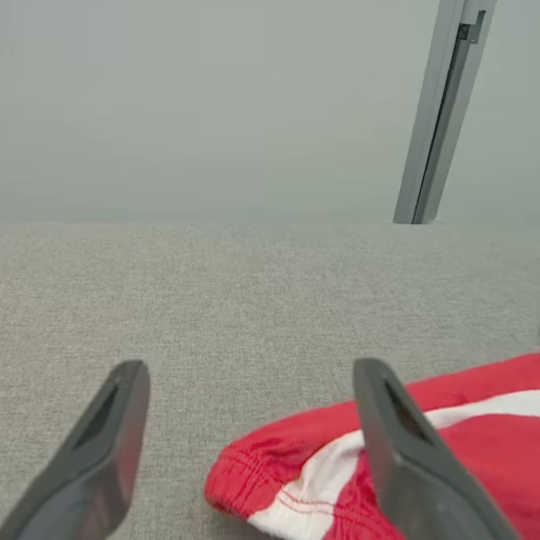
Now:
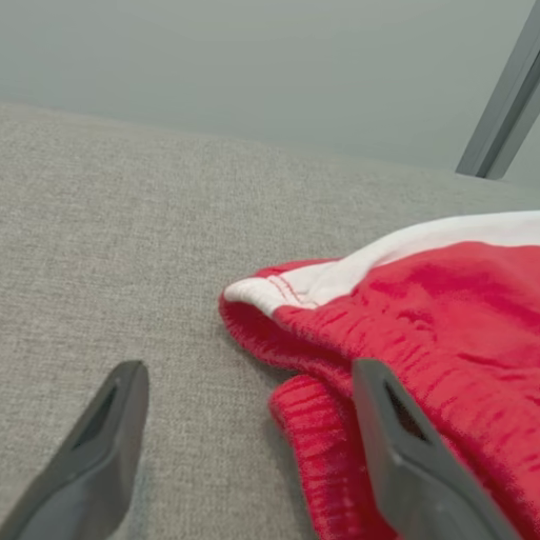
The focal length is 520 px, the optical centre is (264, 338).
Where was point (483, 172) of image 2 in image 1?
[417, 218]
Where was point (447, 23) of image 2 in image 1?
[357, 111]
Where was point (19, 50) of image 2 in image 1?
[26, 182]
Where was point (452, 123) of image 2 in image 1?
[379, 185]
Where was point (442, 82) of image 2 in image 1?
[364, 155]
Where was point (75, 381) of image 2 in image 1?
[97, 374]
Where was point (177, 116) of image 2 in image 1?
[156, 214]
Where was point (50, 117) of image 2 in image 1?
[61, 229]
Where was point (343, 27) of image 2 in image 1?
[276, 128]
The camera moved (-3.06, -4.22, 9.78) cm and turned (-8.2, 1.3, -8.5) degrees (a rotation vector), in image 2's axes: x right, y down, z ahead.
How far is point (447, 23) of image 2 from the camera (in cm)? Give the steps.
Match in image 1: (357, 111)
Lens distortion: too large to triangulate
Depth by eye ≈ 49.7 cm
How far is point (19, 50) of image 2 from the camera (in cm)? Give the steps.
Match in image 1: (26, 182)
Lens distortion: too large to triangulate
Depth by eye ≈ 49.8 cm
